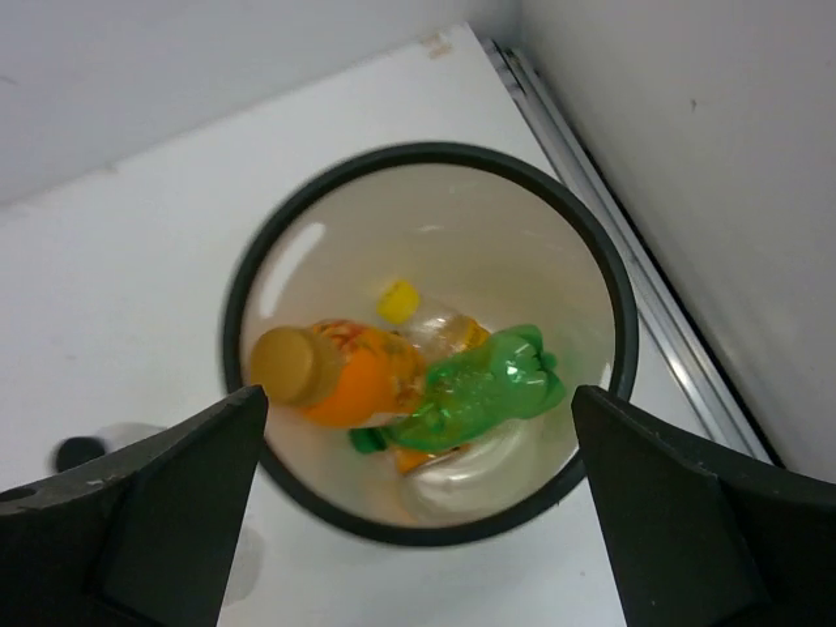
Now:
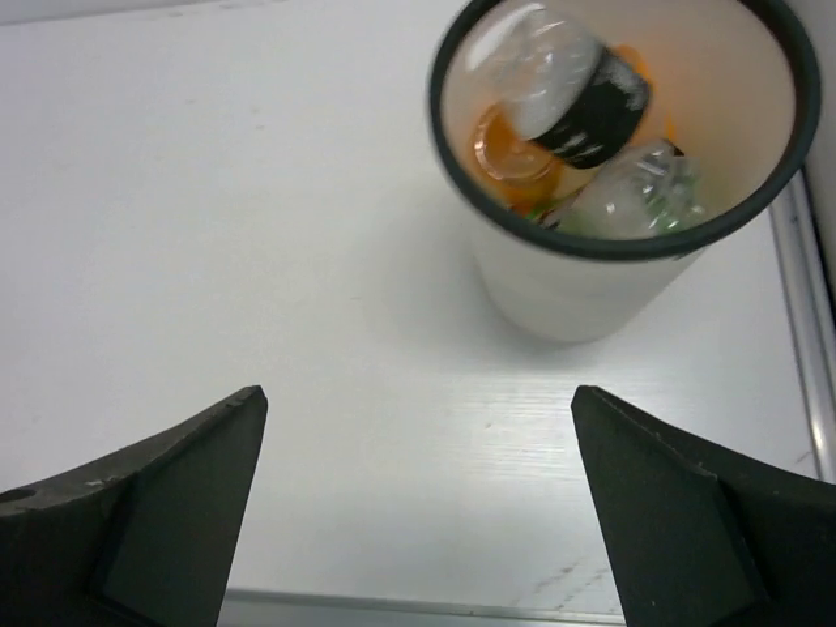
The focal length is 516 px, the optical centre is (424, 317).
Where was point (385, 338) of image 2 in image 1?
[298, 554]
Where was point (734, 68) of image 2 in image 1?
[534, 239]
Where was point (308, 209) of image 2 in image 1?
hidden
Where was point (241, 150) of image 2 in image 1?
[55, 397]
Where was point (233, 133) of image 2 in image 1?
[38, 380]
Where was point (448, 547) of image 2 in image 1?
out of view
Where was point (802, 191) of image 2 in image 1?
[627, 236]
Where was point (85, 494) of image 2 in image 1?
on the gripper
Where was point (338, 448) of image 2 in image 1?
out of view
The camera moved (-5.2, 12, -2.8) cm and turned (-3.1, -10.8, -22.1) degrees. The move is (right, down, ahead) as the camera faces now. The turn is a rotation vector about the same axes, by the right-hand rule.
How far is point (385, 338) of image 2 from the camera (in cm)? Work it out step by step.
Match in image 1: (298, 554)
Lens distortion: small
Without the rotation = (298, 554) rotated by (3.1, 10.8, 22.1) degrees = (328, 470)
Disparity in y = 470 - 338 = 132 px
Pixels from centre = 470 - 317 = 153 px
Depth = (focal length · move down - pixels from centre · move ahead) / disparity = (516 · 12 - 153 · (-2.8)) / 132 = (6192 - (-428.4)) / 132 = 6620.4 / 132 = 50.2 cm
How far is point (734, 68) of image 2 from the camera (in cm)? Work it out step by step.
Match in image 1: (534, 239)
Lens distortion: small
Without the rotation = (534, 239) rotated by (3.1, 10.8, 22.1) degrees = (669, 275)
Disparity in y = 275 - 68 = 207 px
Pixels from centre = 275 - 317 = -42 px
Depth = (focal length · move down - pixels from centre · move ahead) / disparity = (516 · 12 - (-42) · (-2.8)) / 207 = (6192 - 117.6) / 207 = 6074.4 / 207 = 29.3 cm
